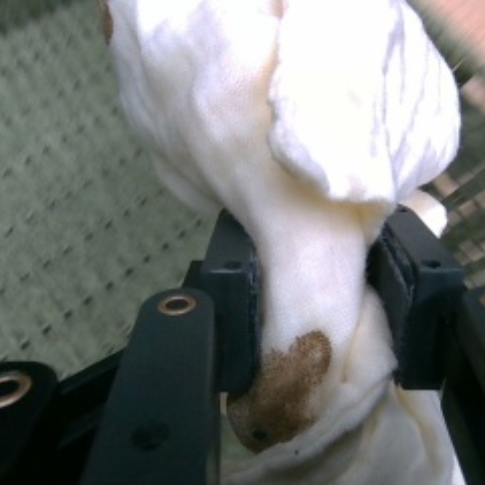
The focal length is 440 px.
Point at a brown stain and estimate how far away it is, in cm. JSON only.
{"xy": [269, 415], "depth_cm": 8.4}
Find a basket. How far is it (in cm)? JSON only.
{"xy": [23, 233], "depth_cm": 20.0}
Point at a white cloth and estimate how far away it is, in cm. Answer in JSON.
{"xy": [292, 104], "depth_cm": 8.0}
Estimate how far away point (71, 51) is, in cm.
23.8
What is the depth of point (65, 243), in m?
0.202
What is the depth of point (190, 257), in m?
0.210
